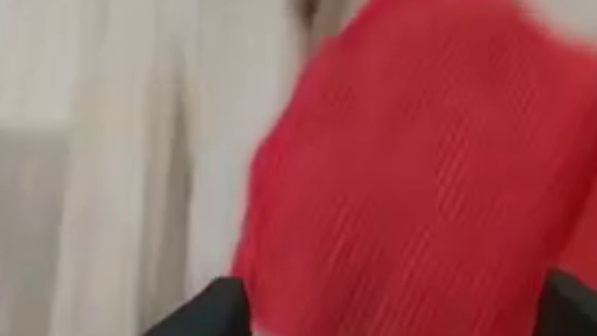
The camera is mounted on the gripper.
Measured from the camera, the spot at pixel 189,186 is 14.9 centimetres away.
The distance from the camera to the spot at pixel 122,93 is 15.3 centimetres.
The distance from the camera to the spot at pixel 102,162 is 14.8 centimetres.
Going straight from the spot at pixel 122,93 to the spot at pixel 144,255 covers 3.5 centimetres.
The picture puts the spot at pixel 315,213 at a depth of 13.5 centimetres.
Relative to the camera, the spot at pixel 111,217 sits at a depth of 14.5 centimetres.
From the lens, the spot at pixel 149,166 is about 14.9 centimetres away.
